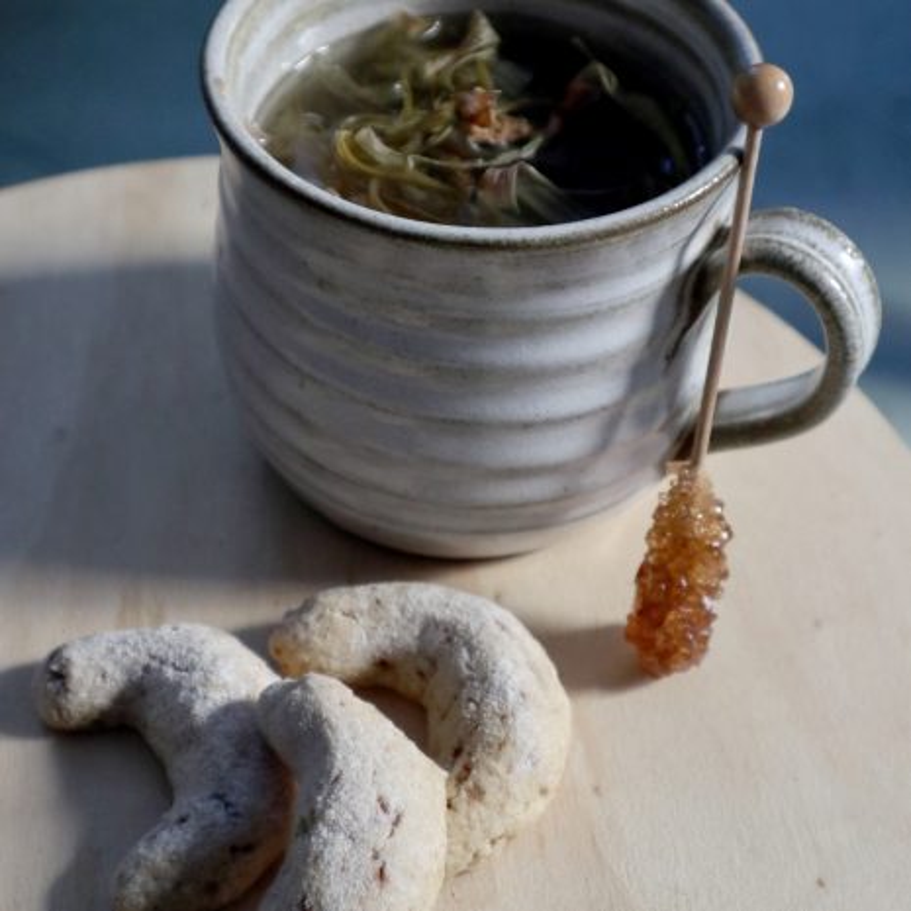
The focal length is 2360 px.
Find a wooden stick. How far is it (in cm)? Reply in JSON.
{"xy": [757, 114], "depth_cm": 38.7}
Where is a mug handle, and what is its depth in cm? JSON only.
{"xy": [833, 308], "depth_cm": 40.6}
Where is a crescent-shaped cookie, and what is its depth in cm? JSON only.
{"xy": [455, 692], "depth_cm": 40.3}
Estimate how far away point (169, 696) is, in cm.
40.4
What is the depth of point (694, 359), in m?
0.424
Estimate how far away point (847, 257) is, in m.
0.407
